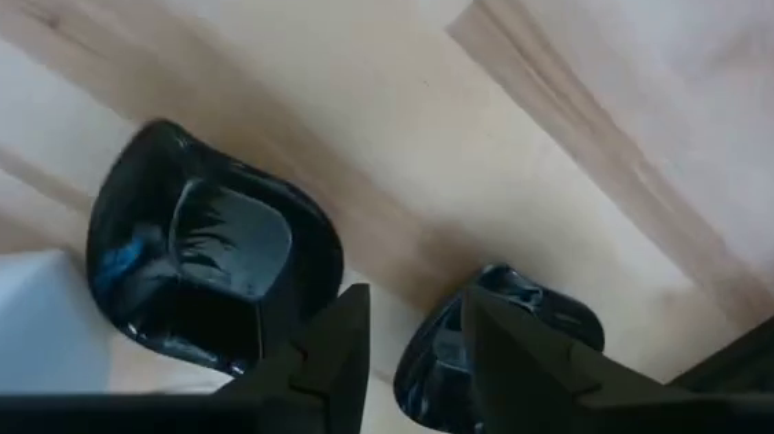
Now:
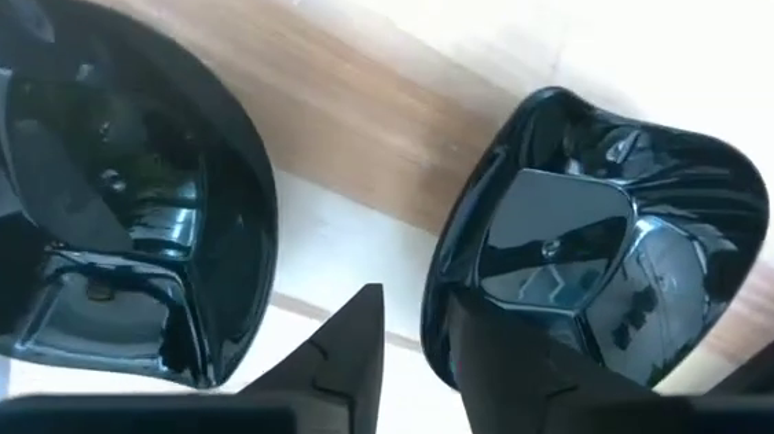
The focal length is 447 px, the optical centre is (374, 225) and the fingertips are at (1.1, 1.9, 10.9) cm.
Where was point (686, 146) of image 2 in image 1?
[565, 302]
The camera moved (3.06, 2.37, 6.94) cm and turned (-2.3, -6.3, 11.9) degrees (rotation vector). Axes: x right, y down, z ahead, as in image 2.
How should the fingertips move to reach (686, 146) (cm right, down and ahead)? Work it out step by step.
Match in image 1: (565, 302)
Lens distortion: small
Corrected for the turn = (565, 302) rotated by (2.3, 6.3, -11.9) degrees = (636, 239)
Shift in y = 239 - 146 = 93 px
Pixels from centre = 239 - 225 = 14 px
Depth = (focal length * move down - pixels from centre * move ahead) / shift = (447 * 2.37 - 14 * 6.94) / 93 = (1059.39 - 97.16) / 93 = 962.23 / 93 = 10.3 cm
Right of the camera ~ 7.3 cm
Down from the camera ~ -1.9 cm
From the fingertips = (right, down, depth) - fingertips = (7.3, -1.9, 10.3) - (1.1, 1.9, 10.9) = (6.2, -3.8, -0.6) cm
Between the fingers? no
